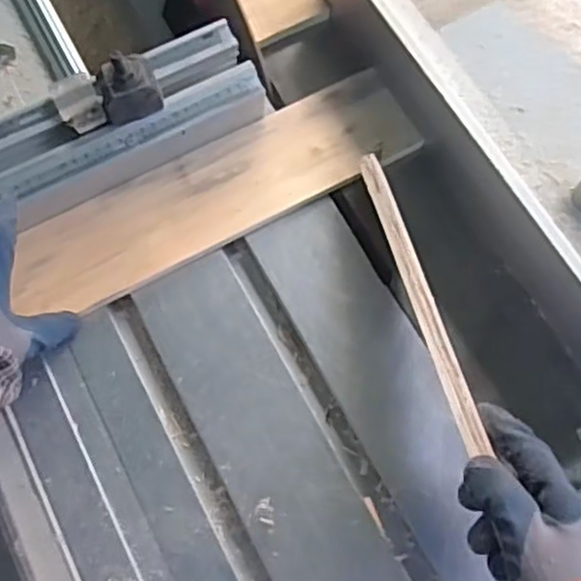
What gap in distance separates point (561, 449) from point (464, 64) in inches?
12.91

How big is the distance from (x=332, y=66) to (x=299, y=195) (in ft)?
0.53

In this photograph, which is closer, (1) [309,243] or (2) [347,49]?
(1) [309,243]

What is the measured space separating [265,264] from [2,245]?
0.21 metres

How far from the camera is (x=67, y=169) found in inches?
21.67

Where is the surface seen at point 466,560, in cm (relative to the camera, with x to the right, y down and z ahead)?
(12.6, 19.5, 51.3)

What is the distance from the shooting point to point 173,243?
0.58 meters

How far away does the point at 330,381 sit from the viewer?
0.56 meters

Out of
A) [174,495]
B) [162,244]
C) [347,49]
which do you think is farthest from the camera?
[347,49]

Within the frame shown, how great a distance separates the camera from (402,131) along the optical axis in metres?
0.62

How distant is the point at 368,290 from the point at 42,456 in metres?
0.29

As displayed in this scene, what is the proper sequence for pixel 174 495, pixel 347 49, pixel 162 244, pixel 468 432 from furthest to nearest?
1. pixel 347 49
2. pixel 162 244
3. pixel 174 495
4. pixel 468 432

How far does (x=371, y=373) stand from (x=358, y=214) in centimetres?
13.9

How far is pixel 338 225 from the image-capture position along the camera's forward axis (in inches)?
23.53

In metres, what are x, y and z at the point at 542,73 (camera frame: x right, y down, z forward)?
(0.214, -0.185, 0.591)

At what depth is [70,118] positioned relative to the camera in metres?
0.55

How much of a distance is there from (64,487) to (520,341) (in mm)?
374

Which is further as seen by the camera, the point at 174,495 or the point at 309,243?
the point at 309,243

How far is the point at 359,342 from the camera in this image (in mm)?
571

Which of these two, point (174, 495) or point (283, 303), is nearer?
point (174, 495)

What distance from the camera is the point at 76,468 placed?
524 millimetres

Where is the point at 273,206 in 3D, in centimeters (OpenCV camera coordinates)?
(-1.5, -7.3, 59.0)

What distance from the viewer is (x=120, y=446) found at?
532 mm
